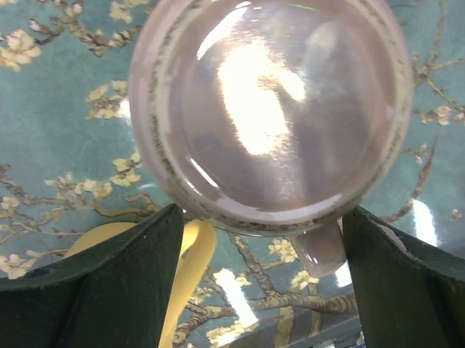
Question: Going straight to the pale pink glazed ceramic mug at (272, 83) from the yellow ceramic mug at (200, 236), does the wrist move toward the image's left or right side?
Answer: right

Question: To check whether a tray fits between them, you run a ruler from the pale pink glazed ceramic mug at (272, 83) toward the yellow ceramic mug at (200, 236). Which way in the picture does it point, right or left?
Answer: left

